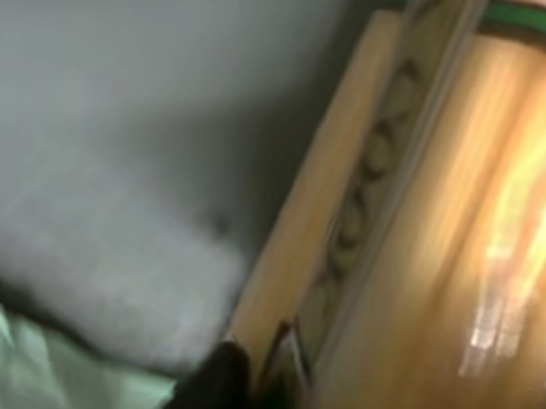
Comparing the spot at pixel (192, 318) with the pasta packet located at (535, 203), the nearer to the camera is the pasta packet located at (535, 203).
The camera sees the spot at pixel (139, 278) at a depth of 11.9 centimeters.
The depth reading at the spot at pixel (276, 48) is 10.5 centimeters.
